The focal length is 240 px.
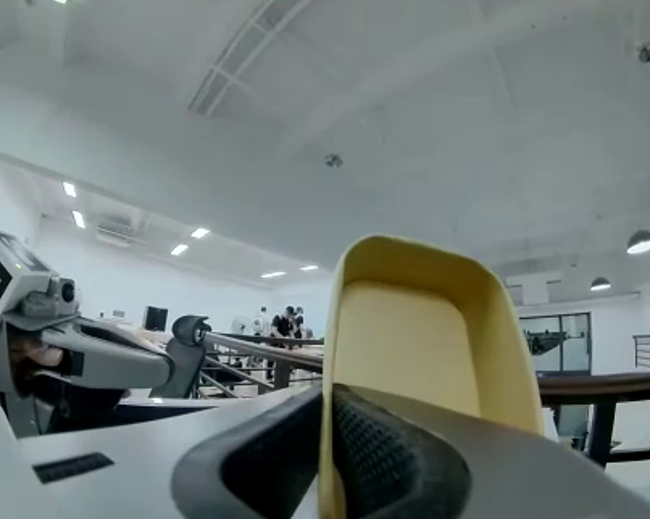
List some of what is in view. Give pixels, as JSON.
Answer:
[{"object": "container", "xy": [428, 336]}]

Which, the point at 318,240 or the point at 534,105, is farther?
the point at 318,240

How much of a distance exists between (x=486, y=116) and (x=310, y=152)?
7.351 feet

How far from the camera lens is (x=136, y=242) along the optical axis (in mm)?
5516

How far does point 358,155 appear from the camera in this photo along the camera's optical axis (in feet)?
10.262

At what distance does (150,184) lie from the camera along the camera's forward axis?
2195 millimetres

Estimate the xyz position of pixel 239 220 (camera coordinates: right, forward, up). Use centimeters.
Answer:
(-103.1, 285.4, 47.7)

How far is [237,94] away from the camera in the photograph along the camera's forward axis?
228.5cm

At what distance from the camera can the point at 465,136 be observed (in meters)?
2.613

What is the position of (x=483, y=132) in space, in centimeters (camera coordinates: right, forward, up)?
(194.9, 250.8, 159.2)

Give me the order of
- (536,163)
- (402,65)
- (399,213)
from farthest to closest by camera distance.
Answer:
(399,213)
(536,163)
(402,65)

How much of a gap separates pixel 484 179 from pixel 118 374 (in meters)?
4.148

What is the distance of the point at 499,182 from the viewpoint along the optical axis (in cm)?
314.2

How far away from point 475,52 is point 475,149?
132.8 cm

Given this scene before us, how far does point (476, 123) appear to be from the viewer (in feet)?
7.916

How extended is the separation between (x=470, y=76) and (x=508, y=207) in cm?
251.1

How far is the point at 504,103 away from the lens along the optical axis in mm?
2093
